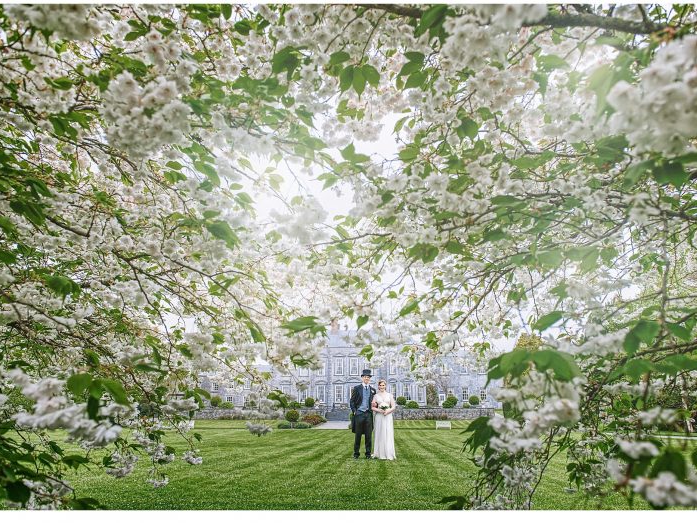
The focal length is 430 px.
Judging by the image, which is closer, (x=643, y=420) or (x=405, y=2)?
(x=643, y=420)

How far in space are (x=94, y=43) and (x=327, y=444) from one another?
7456mm

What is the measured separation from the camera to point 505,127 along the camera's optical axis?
6.63ft

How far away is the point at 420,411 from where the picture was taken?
19.5 meters

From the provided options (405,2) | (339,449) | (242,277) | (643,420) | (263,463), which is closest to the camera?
(643,420)

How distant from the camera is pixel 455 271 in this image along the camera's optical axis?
2409 millimetres

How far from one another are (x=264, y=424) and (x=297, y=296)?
1595 millimetres

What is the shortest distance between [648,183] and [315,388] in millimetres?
37204

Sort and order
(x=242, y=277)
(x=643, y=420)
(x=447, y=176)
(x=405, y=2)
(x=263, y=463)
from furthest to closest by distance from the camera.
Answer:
(x=263, y=463), (x=242, y=277), (x=447, y=176), (x=405, y=2), (x=643, y=420)

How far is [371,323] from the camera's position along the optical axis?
6.75ft

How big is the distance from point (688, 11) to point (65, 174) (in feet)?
9.41

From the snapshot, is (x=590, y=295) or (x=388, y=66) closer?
(x=590, y=295)

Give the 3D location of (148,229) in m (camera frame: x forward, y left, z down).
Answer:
(2.41, 1.10, -0.18)

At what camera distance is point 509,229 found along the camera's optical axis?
2054 millimetres

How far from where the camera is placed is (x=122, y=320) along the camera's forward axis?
2.41m

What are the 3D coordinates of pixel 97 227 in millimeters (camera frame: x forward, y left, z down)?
(2268, 1299, -177)

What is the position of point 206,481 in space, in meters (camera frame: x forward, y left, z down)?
(4.58, 1.49, 2.32)

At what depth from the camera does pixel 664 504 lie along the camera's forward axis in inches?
35.0

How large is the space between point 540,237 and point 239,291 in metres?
1.75

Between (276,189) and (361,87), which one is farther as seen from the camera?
(276,189)

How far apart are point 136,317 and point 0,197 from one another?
6.20ft

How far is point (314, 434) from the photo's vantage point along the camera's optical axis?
421 inches

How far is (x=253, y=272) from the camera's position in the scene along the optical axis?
2.61 m
